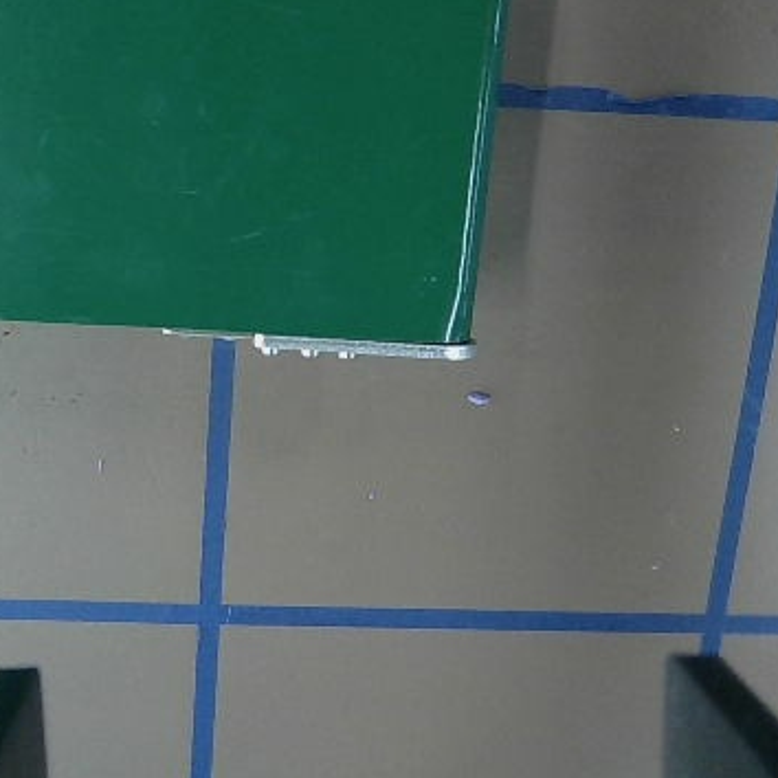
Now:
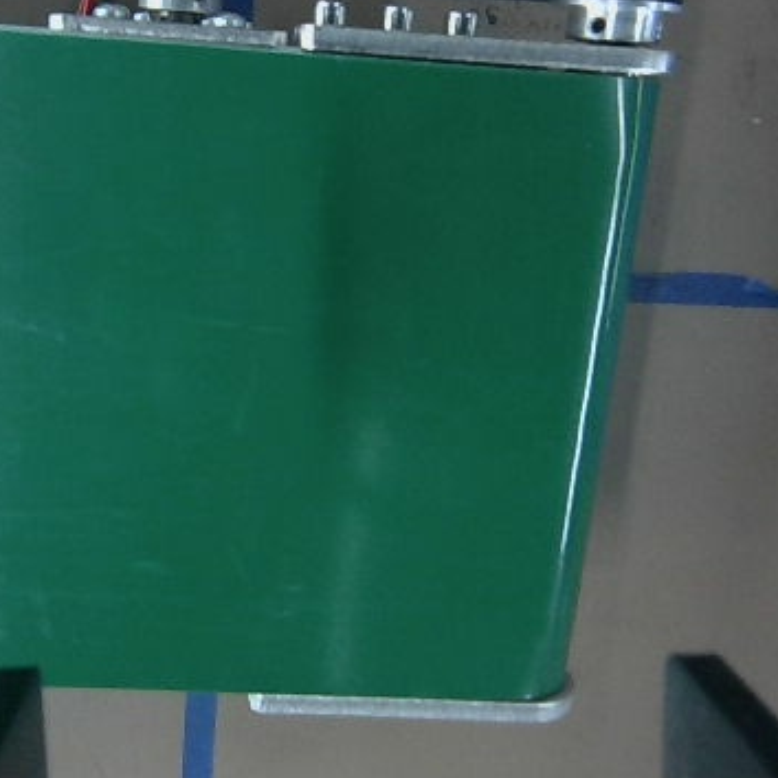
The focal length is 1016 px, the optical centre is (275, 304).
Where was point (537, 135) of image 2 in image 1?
out of view
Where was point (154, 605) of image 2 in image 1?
[194, 269]
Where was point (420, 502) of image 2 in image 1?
[368, 200]
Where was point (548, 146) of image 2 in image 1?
out of view
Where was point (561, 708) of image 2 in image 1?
[469, 352]
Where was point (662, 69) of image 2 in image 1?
out of view
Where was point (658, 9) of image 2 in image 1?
out of view
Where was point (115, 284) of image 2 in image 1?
[169, 48]
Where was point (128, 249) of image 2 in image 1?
[178, 25]
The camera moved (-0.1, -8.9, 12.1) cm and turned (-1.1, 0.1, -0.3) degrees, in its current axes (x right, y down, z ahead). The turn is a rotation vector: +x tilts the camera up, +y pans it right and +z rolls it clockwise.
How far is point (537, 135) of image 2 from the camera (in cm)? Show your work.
Same point in image 1: out of view, so can't triangulate
Depth by eye ≈ 21.7 cm
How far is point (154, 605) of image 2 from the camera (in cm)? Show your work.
Same point in image 1: (194, 269)
Lens distortion: small
With the camera's turn undone = (194, 269) rotated by (1.1, -0.1, 0.3) degrees = (192, 249)
Parallax in y = 249 − 605 = -356 px
Pixels from centre = 249 − 304 = -55 px
Depth = (focal length × move down − pixels from centre × move ahead) ÷ parallax = (1016 × (-8.9) − (-55) × 12.1) ÷ (-356) = (-9042.4 − (-665.5)) ÷ (-356) = -8376.9 ÷ (-356) = 23.5 cm
